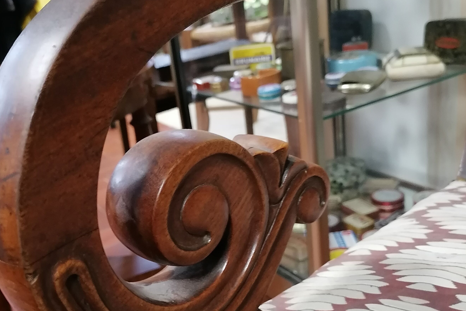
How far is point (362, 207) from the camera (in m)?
1.53
